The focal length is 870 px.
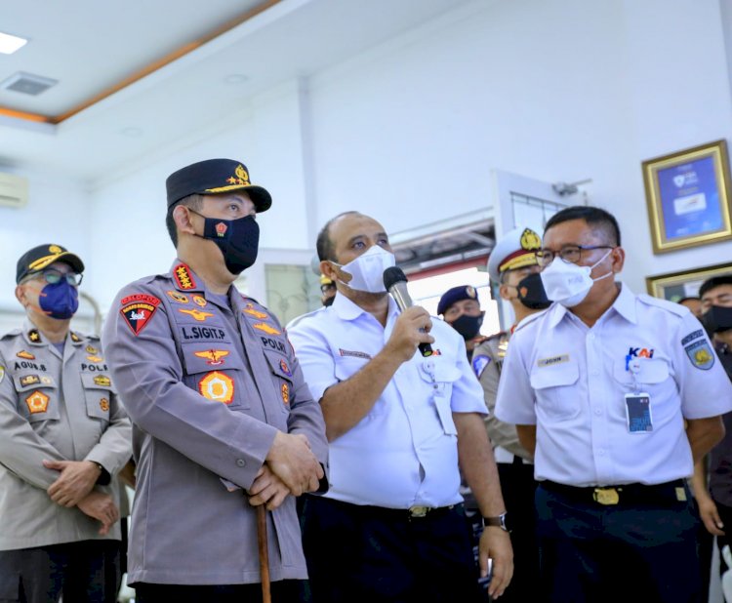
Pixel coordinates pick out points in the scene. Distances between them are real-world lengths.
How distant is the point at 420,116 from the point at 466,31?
64cm

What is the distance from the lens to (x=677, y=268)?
4.65m

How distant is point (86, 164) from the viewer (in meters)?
8.56

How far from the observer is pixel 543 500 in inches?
94.6

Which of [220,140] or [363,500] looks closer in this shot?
[363,500]

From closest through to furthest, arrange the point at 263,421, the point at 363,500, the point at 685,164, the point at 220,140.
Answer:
the point at 263,421, the point at 363,500, the point at 685,164, the point at 220,140

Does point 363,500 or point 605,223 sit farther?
point 605,223

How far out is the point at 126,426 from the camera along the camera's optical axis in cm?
301

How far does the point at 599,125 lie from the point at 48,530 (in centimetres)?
375

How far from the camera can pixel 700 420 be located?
2.41 metres

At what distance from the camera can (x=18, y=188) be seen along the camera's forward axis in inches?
324

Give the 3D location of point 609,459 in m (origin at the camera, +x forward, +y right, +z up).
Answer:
(2.27, 0.63, -0.41)

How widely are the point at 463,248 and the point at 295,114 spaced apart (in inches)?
70.9

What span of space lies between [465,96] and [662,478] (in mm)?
4000

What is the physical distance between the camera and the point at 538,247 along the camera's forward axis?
346cm

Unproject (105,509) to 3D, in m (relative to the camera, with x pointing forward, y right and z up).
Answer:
(2.80, -0.84, -0.67)

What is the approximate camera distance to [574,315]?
2.51m

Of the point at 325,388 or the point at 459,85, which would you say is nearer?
the point at 325,388

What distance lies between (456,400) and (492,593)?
0.50 m

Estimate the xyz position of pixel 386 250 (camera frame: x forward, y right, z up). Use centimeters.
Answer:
(241, 6, 14)

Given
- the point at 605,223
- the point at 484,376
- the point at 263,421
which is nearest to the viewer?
the point at 263,421

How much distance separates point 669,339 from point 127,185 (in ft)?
23.3

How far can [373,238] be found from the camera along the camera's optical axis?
242 centimetres
